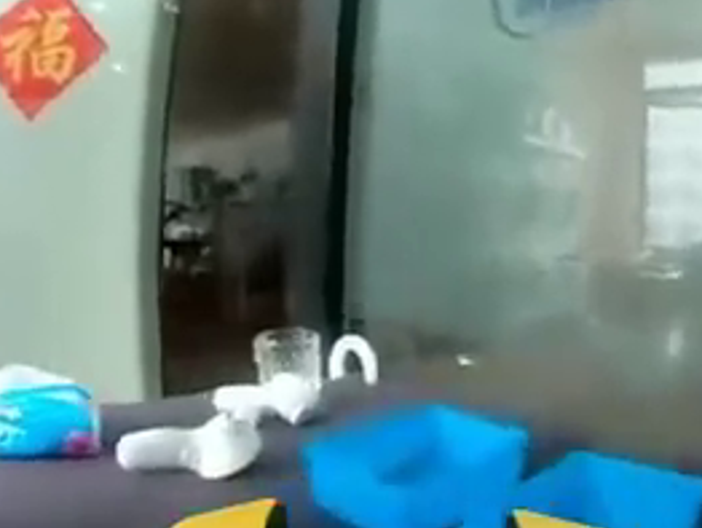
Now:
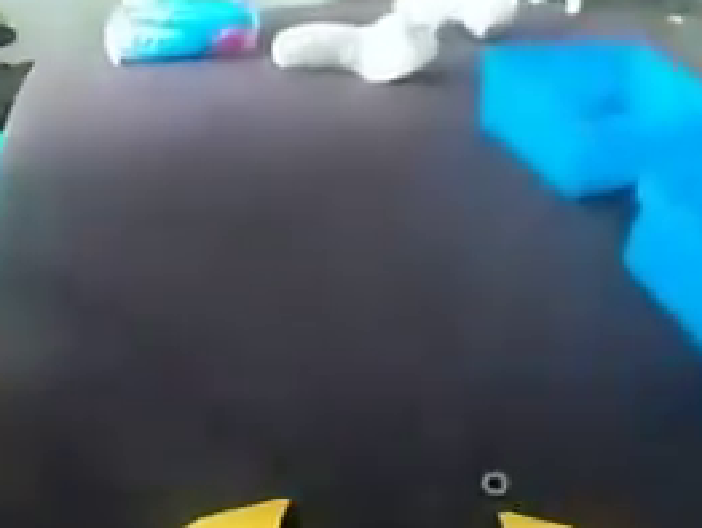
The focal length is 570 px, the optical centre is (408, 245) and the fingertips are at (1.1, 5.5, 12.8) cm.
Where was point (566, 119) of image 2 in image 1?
[386, 480]
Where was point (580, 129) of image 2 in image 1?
[400, 487]
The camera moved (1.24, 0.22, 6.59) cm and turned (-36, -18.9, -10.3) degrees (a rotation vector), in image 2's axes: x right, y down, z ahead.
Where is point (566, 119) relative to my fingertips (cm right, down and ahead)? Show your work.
In image 1: (386, 480)
Lens distortion: too large to triangulate
Depth by eye ≈ 32.4 cm
Right of the camera ≈ 9.4 cm
Down from the camera ≈ -7.5 cm
From the fingertips = (right, down, depth) - fingertips = (9.4, -7.5, 32.4) - (1.1, 5.5, 12.8) = (8.3, -13.0, 19.6) cm
Is that point where the fingertips would close? no
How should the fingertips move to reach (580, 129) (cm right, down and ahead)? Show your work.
In image 1: (400, 487)
Lens distortion: too large to triangulate
Depth by eye ≈ 31.7 cm
Right of the camera ≈ 10.0 cm
Down from the camera ≈ -6.7 cm
From the fingertips = (right, down, depth) - fingertips = (10.0, -6.7, 31.7) - (1.1, 5.5, 12.8) = (8.9, -12.2, 18.9) cm
Is that point where the fingertips would close? no
